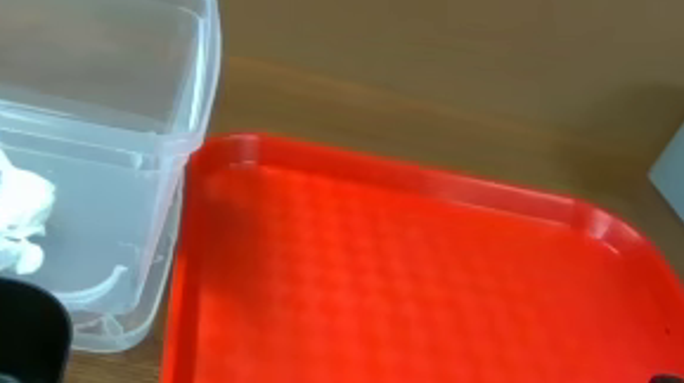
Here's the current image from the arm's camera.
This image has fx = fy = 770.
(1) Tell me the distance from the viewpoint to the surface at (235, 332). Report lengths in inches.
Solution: 14 inches
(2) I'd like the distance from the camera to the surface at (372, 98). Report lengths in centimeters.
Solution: 61 centimeters
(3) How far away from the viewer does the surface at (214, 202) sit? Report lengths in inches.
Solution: 17 inches
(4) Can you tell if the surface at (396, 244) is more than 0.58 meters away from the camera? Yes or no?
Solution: No
